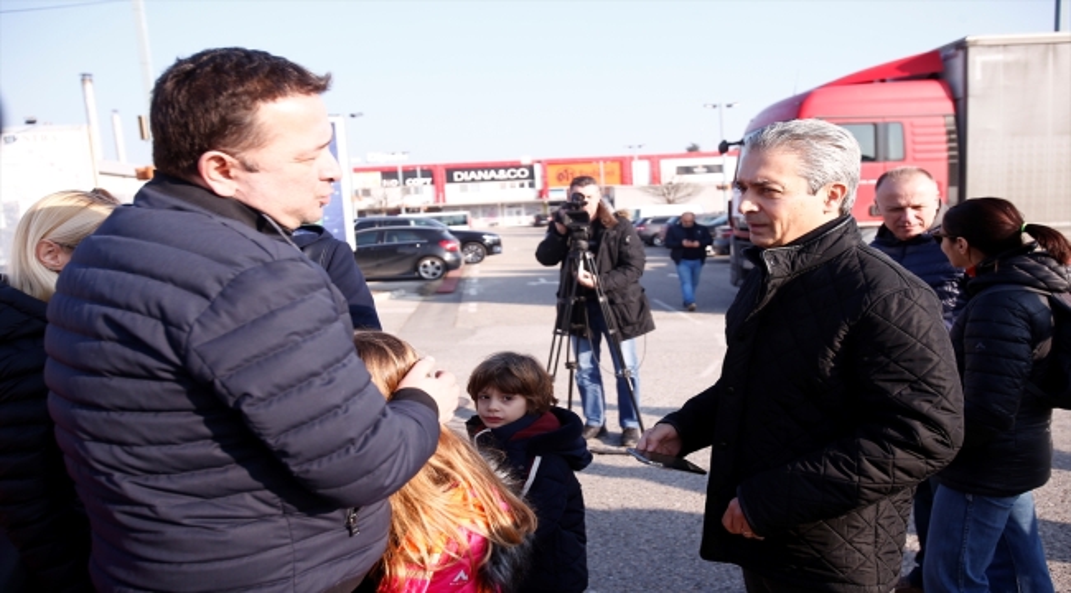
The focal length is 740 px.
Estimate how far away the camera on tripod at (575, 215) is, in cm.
496.1
